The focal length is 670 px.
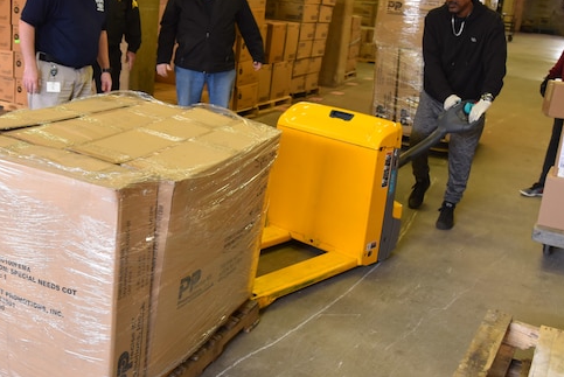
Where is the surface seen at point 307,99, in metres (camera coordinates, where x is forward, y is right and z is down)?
(9.69, 0.36, -1.27)

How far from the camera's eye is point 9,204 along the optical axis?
2120mm

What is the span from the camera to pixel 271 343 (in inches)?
125

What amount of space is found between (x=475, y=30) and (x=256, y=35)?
1.67 metres

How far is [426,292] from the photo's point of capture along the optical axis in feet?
13.0

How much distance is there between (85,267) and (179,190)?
39 centimetres

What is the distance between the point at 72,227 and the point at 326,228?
2.22 meters

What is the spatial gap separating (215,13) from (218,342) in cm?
307

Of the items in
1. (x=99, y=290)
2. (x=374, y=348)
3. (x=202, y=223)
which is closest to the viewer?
(x=99, y=290)

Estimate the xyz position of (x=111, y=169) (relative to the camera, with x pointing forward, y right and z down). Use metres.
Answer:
(2.14, -0.55, -0.06)

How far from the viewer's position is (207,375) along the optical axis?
283 centimetres

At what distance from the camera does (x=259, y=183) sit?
2936 mm

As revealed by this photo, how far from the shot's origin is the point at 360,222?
3952 millimetres

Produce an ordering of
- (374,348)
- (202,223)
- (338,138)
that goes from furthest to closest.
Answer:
(338,138) → (374,348) → (202,223)

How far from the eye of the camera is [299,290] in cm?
371

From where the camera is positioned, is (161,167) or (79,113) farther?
(79,113)

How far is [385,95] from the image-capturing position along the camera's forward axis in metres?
7.15

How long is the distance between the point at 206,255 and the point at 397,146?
5.68ft

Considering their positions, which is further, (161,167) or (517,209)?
(517,209)

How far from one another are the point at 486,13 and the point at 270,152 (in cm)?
257

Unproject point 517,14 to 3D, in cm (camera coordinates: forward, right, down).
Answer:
(3058, 1024, -763)

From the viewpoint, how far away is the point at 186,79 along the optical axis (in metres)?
5.43

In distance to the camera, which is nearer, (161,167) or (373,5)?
(161,167)
